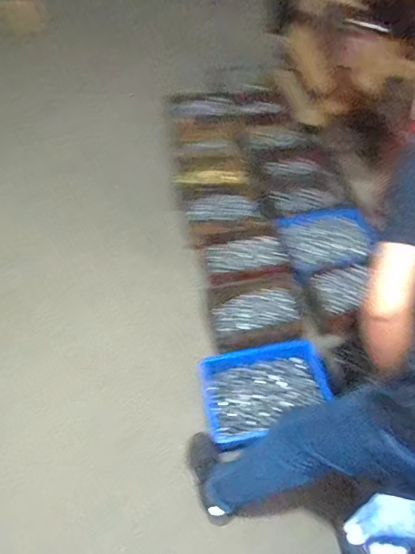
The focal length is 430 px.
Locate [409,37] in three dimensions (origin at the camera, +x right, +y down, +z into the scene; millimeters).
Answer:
(817, -957, 1721)

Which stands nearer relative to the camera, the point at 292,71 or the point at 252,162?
the point at 252,162

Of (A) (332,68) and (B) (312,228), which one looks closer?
(B) (312,228)

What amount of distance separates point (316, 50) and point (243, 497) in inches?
87.55

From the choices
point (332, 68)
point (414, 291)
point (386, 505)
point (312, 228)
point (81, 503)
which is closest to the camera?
point (386, 505)

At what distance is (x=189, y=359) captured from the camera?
67.23 inches

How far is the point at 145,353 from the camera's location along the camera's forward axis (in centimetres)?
174.3

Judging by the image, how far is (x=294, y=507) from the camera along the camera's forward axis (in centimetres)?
129.4

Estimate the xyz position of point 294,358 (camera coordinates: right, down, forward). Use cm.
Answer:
(32.8, 30.7, 155.4)

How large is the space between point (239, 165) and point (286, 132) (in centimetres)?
63.3

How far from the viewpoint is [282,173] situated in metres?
2.31

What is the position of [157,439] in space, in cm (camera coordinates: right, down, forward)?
(-18.2, 60.3, 158.0)

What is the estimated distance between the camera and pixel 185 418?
1632mm

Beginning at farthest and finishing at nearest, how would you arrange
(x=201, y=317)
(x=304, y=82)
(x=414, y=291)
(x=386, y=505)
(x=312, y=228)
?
1. (x=304, y=82)
2. (x=312, y=228)
3. (x=201, y=317)
4. (x=414, y=291)
5. (x=386, y=505)

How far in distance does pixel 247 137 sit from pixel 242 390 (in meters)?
1.83

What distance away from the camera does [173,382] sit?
1694mm

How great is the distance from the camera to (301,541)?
4.116 ft

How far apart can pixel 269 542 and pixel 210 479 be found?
284mm

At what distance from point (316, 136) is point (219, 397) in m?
1.84

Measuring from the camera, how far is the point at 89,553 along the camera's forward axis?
125.2 cm

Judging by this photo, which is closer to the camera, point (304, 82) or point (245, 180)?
point (245, 180)

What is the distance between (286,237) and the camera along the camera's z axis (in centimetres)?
191.4

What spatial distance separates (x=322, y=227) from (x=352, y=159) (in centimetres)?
65.3
